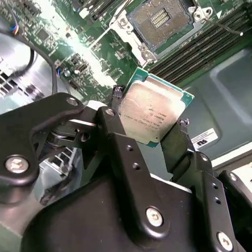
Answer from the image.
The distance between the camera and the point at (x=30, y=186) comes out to 6 cm.
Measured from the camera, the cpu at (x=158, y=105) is 14 cm away.
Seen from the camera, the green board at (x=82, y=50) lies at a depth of 26 cm.
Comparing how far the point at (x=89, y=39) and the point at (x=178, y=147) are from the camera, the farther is the point at (x=89, y=39).
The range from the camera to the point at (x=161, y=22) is 24 cm.
